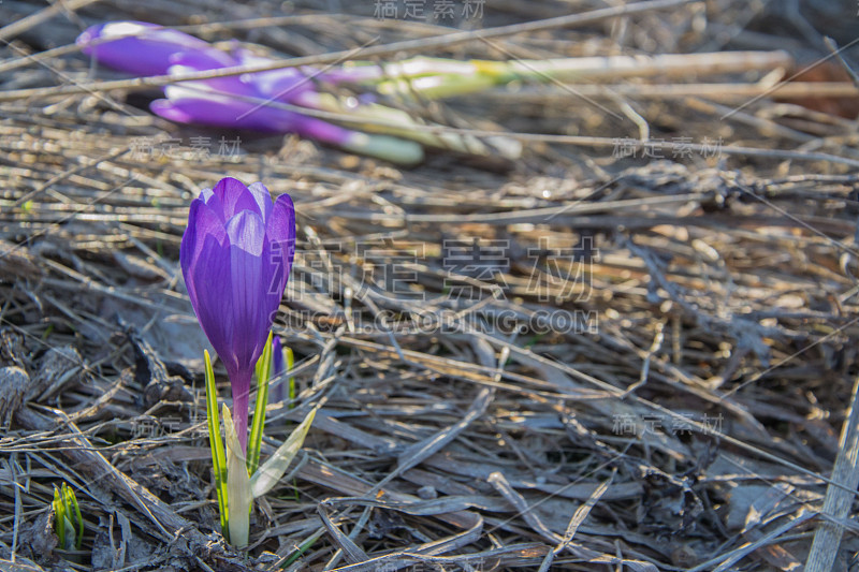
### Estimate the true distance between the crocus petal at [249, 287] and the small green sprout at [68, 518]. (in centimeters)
8.2 cm

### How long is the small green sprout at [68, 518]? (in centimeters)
1.8 cm

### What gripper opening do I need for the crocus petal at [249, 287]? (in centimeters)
1.3 cm

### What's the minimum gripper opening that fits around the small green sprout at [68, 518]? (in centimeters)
0.7 cm

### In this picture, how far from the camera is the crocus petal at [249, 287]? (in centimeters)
28.4 cm

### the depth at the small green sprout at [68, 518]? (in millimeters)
295 mm

